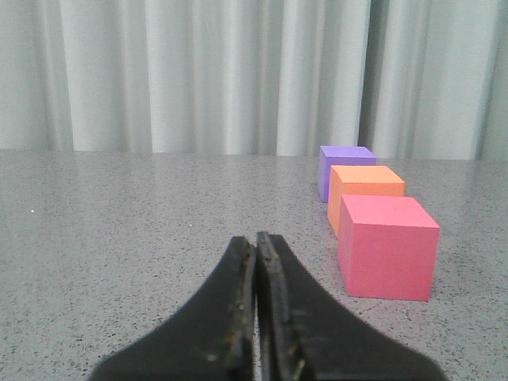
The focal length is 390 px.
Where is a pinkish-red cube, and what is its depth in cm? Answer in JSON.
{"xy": [389, 236], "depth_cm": 28.1}
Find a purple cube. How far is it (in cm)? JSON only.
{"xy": [334, 155], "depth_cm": 47.9}
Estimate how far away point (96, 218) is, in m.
0.43
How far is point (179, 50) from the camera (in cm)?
69.3
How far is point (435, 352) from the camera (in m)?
0.24
